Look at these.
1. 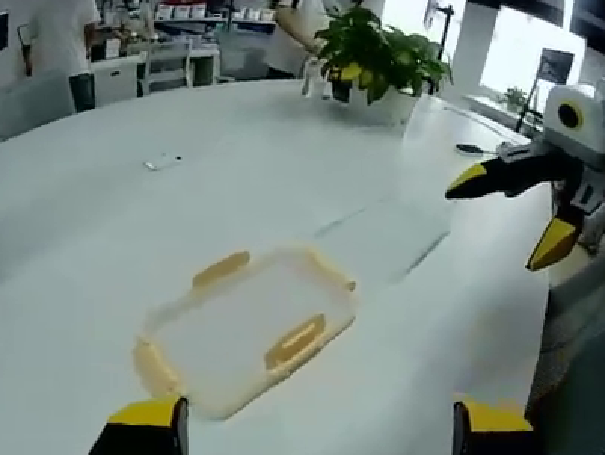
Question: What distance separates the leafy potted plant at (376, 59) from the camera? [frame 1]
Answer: 72.8 cm

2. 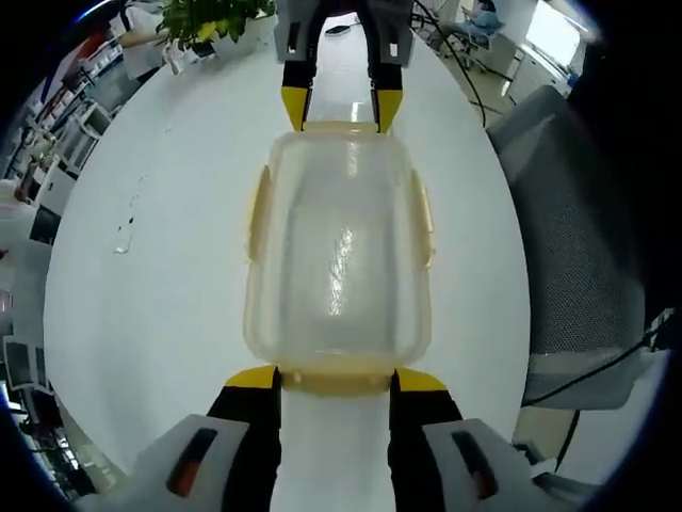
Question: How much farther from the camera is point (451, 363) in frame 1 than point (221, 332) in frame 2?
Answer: 3.7 cm

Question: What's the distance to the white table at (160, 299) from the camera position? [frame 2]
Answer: 21.6 cm

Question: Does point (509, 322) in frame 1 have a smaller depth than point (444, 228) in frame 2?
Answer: no

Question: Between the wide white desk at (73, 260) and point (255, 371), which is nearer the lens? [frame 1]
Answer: point (255, 371)

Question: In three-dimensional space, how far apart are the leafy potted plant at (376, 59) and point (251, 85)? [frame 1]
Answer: 58.2 cm

